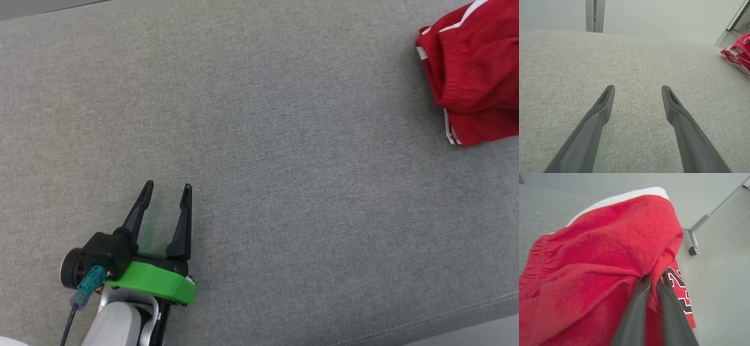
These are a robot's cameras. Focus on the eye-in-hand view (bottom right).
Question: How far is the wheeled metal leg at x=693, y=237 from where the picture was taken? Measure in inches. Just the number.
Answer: 31.5

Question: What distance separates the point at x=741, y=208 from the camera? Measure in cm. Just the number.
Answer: 154.1

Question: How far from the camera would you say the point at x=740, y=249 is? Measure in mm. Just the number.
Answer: 1043

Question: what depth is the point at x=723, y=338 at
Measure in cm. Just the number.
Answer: 58.8

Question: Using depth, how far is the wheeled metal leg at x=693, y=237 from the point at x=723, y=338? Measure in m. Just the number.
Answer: 0.633

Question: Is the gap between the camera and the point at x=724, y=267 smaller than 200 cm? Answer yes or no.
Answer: Yes

